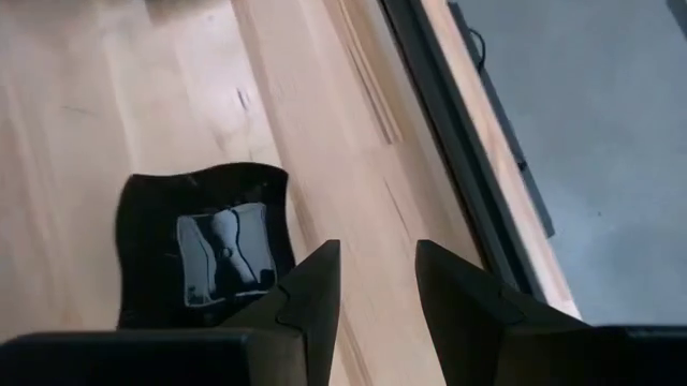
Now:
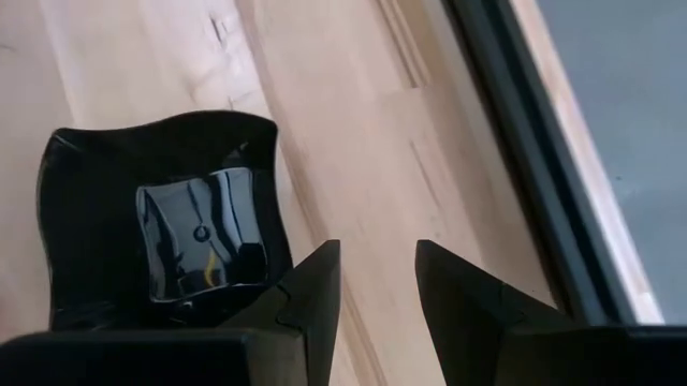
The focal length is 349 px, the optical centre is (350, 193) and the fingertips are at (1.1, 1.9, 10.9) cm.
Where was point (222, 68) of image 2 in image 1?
[245, 128]
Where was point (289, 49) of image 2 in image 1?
[296, 115]
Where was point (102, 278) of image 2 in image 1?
[152, 286]
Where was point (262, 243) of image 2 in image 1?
[273, 260]
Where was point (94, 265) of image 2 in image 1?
[147, 276]
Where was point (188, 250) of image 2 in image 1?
[214, 265]
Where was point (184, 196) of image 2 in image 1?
[214, 224]
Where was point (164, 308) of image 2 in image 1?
[196, 311]
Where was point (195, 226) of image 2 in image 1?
[222, 247]
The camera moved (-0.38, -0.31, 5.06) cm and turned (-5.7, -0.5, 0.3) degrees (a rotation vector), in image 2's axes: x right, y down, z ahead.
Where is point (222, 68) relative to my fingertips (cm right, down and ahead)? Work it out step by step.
In image 1: (245, 128)
Lens distortion: small
With the camera's turn undone = (245, 128) rotated by (5.7, 0.5, -0.3) degrees = (245, 92)
Parallax in y = 92 − 68 = 24 px
Pixels from centre = 92 − 193 = -101 px
Depth = (focal length × move down − pixels from centre × move ahead) / parallax = (349 × (-0.31) − (-101) × 5.06) / 24 = (-108.19 − (-511.06)) / 24 = 402.87 / 24 = 16.8 cm
Right of the camera = (x − centre x) × depth / focal length = (222 − 350) × 16.8 / 349 = -6.2 cm
Down from the camera = (y − centre y) × depth / focal length = (68 − 193) × 16.8 / 349 = -6.0 cm
Offset = (right, down, depth) − fingertips = (-6.2, -6.0, 16.8) − (1.1, 1.9, 10.9) = (-7.3, -7.9, 5.9) cm
Is that point where the fingertips would close? no
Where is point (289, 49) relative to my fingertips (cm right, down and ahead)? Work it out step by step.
In image 1: (296, 115)
Lens distortion: small
With the camera's turn undone = (296, 115) rotated by (5.7, 0.5, -0.3) degrees = (297, 78)
Parallax in y = 78 − 49 = 29 px
Pixels from centre = 78 − 193 = -115 px
Depth = (focal length × move down − pixels from centre × move ahead) / parallax = (349 × (-0.31) − (-115) × 5.06) / 29 = (-108.19 − (-581.9)) / 29 = 473.71 / 29 = 16.3 cm
Right of the camera = (x − centre x) × depth / focal length = (289 − 350) × 16.3 / 349 = -2.8 cm
Down from the camera = (y − centre y) × depth / focal length = (49 − 193) × 16.3 / 349 = -6.7 cm
Offset = (right, down, depth) − fingertips = (-2.8, -6.7, 16.3) − (1.1, 1.9, 10.9) = (-3.9, -8.6, 5.4) cm
Is that point where the fingertips would close? no
